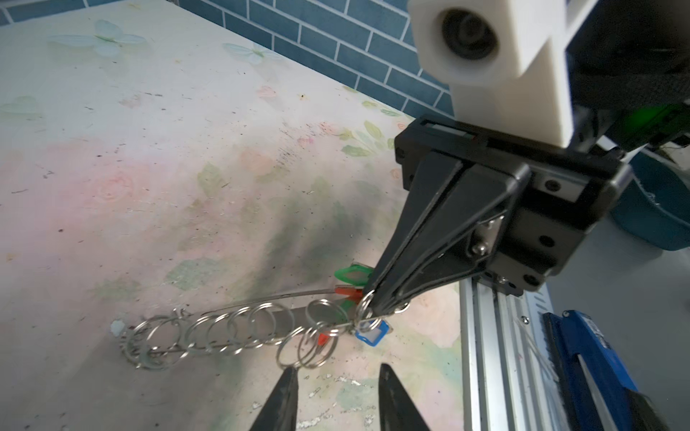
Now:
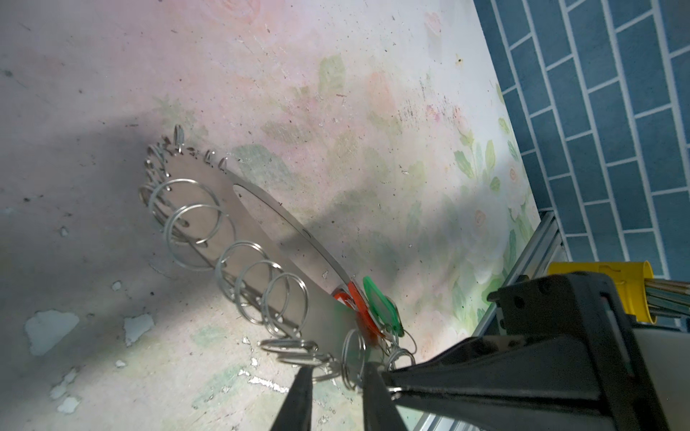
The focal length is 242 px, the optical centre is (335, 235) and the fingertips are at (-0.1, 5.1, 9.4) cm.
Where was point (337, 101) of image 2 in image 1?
[225, 190]
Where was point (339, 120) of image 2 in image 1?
[234, 200]
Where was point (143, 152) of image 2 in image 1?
[98, 332]
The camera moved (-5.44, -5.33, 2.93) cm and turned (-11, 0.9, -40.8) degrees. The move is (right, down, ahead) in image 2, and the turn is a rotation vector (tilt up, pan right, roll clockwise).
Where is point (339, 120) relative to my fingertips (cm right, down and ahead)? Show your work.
Same point in image 1: (234, 200)
Lens distortion: small
Without the rotation = (234, 200) rotated by (11, -0.9, 40.8) degrees = (290, 89)
Disparity in x = 290 - 339 = -49 px
Pixels from centre = 290 - 335 = -45 px
Depth = (focal length * move right - pixels from centre * move ahead) / disparity = (242 * (-5.44) - (-45) * 2.93) / (-49) = (-1316.48 - (-131.85)) / (-49) = -1184.63 / (-49) = 24.2 cm
Right of the camera ≈ 0.3 cm
Down from the camera ≈ -10.8 cm
From the fingertips = (right, down, depth) - fingertips = (0.3, -10.8, 24.2) - (-0.1, 5.1, 9.4) = (0.4, -15.9, 14.8) cm
Between the fingers? no
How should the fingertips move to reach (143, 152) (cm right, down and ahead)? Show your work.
Same point in image 1: (98, 332)
Lens distortion: small, but non-square pixels can throw off triangulation
Estimated depth ≈ 15.2 cm
Right of the camera ≈ -12.1 cm
Down from the camera ≈ -4.9 cm
From the fingertips = (right, down, depth) - fingertips = (-12.1, -4.9, 15.2) - (-0.1, 5.1, 9.4) = (-12.0, -10.0, 5.8) cm
Between the fingers? no
